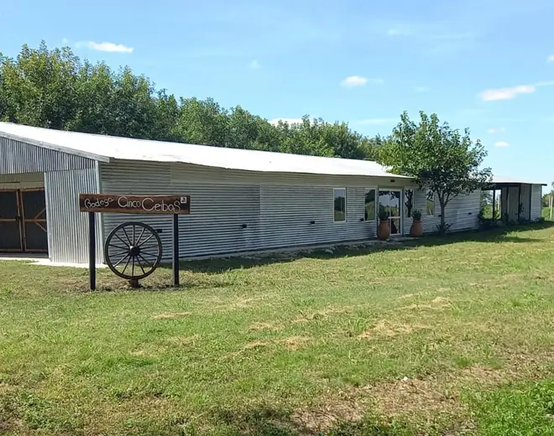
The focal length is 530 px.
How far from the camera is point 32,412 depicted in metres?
3.72

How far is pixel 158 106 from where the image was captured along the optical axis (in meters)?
40.1

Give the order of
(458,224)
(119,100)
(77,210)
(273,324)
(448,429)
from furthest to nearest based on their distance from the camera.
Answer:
1. (119,100)
2. (458,224)
3. (77,210)
4. (273,324)
5. (448,429)

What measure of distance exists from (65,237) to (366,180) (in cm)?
1089

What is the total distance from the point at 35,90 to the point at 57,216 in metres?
20.8

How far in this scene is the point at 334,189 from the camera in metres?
18.5

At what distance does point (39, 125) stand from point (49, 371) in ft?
95.2

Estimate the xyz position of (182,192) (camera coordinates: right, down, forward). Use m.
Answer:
(-2.38, -0.64, 13.41)

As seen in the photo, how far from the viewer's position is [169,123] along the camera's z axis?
134 ft

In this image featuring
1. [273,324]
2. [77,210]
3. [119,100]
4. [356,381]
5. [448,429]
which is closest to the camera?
[448,429]

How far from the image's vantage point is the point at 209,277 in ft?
34.5

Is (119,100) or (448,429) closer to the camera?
(448,429)

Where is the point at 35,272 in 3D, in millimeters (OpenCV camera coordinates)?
(-4908, 1118, 10844)

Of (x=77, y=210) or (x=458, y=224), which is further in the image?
(x=458, y=224)

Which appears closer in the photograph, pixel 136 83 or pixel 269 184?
pixel 269 184

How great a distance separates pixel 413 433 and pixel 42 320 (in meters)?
4.72

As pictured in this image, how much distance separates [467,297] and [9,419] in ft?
20.4

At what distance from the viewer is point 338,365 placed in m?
4.71

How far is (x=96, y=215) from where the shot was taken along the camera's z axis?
1206 centimetres

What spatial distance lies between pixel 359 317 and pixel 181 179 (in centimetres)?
797

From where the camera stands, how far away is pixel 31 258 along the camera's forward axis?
45.2 ft

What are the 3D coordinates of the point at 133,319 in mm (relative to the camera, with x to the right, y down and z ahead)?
(-1735, 1229, 6426)

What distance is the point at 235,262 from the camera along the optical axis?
12930 mm
